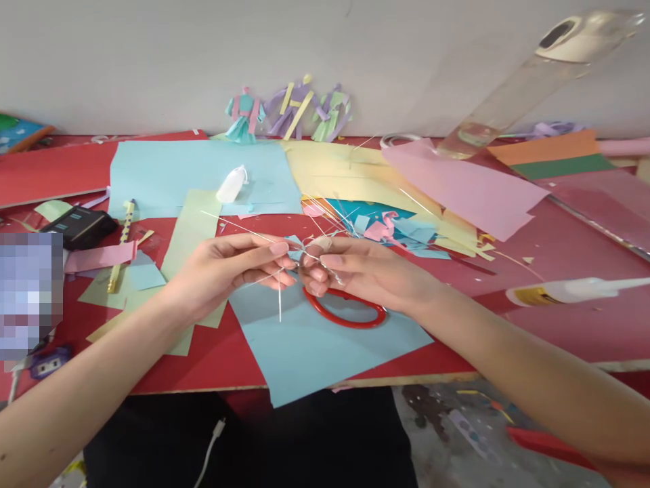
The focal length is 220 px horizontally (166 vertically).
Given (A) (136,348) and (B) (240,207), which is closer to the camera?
(A) (136,348)

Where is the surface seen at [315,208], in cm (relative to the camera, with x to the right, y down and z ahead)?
(-1.6, -7.3, 35.7)

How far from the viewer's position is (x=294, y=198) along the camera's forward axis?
356 millimetres

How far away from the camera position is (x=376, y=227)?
14.13 inches

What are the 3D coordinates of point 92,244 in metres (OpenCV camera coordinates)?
(-0.288, 0.000, 0.200)

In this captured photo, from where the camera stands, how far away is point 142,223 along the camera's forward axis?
24.8 cm

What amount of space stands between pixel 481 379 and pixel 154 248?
1.322 feet

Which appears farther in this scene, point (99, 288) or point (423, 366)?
point (423, 366)

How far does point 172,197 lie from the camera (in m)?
0.281

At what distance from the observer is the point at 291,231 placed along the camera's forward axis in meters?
0.316

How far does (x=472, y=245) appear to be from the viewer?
0.400 metres

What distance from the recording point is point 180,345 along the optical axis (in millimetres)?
185

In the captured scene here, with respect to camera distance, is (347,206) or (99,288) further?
(347,206)

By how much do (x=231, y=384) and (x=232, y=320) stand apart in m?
0.074

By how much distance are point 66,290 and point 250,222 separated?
25.9 cm

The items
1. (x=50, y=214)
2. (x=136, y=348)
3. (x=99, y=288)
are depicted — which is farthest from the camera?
(x=50, y=214)

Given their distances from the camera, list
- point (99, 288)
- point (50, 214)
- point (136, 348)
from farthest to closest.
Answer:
point (50, 214) → point (99, 288) → point (136, 348)

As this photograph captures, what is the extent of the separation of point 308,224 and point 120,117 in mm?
469

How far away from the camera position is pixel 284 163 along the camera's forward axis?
1.319 ft

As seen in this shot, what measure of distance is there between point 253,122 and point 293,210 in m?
0.248

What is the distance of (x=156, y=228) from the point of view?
0.251 m

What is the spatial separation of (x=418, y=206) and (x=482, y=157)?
274 mm

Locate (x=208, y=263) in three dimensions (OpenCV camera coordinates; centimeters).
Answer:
(-9.3, 2.2, 16.0)
